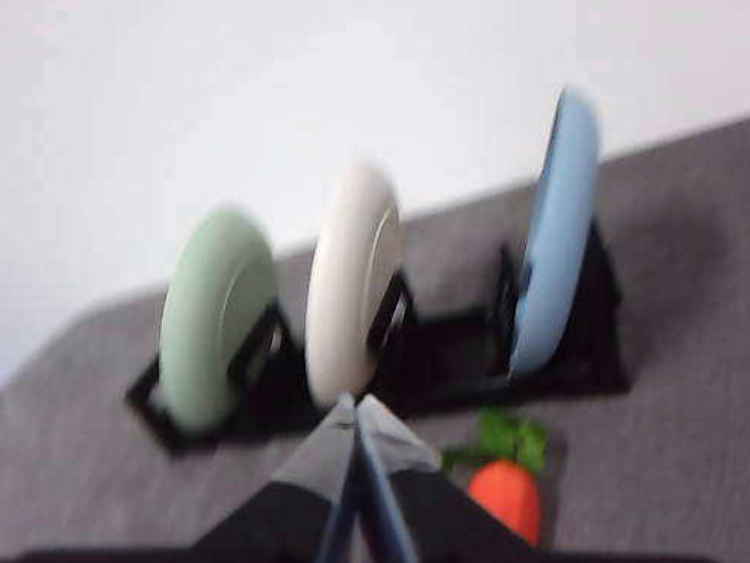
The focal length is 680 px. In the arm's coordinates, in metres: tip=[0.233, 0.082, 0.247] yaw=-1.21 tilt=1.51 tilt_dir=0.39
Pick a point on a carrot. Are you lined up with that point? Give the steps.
Carrot: pixel (505, 495)
Spot straight below the gripper: below the image
Offset right in the image ~ 0.011 m
Offset up in the image ~ 0.180 m
Image right, in the arm's axes = (cos(yaw), sin(yaw)) = (cos(-1.21), sin(-1.21)) = (0.353, -0.936)
Image up, in the arm's axes = (-sin(yaw), cos(yaw)) = (0.936, 0.353)
Move = offset right * image right + offset up * image up = 0.011 * (0.353, -0.936) + 0.180 * (0.936, 0.353) = (0.172, 0.053) m
New position = tip + move = (0.233, 0.082) + (0.172, 0.053) = (0.405, 0.135) m
Distance to move = sqrt(0.172**2 + 0.053**2) = 0.180 m
Lined up (within 0.02 m)? 0.180 >= 0.02, so no
